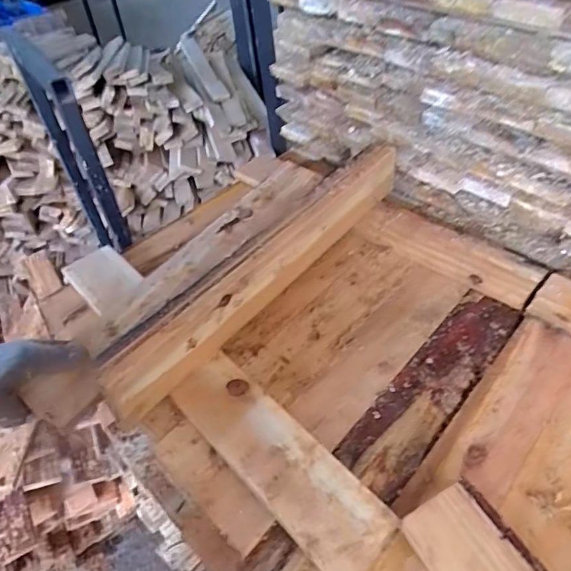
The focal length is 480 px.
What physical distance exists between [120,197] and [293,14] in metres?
0.97

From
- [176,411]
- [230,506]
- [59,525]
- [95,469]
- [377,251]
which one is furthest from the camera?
[59,525]

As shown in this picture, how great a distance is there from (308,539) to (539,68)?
20.30 inches

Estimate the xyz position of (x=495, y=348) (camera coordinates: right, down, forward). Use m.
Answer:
(0.238, 0.071, 0.542)

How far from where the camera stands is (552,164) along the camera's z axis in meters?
0.56

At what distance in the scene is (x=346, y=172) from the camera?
2.166ft

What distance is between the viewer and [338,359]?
21.59 inches

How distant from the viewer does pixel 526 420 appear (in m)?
0.47

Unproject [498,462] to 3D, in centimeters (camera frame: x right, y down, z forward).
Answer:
(19.9, 16.4, 44.8)

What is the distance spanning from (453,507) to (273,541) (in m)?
0.16

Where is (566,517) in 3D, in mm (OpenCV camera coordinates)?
(239, 197, 408)

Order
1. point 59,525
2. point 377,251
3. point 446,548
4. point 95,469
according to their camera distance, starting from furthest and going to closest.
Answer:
point 59,525 → point 95,469 → point 377,251 → point 446,548

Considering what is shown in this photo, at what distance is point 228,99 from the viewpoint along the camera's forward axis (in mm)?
1447

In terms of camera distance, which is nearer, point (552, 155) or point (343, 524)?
point (343, 524)

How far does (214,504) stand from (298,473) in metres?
0.08

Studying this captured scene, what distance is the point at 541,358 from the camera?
52.6cm

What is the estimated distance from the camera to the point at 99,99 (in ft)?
4.54

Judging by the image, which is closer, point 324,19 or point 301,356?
point 301,356

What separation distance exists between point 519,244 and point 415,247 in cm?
14.5

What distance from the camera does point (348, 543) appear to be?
0.40m

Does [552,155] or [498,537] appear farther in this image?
[552,155]

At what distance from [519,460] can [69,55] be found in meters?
1.58

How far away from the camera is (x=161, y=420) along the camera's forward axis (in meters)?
0.52
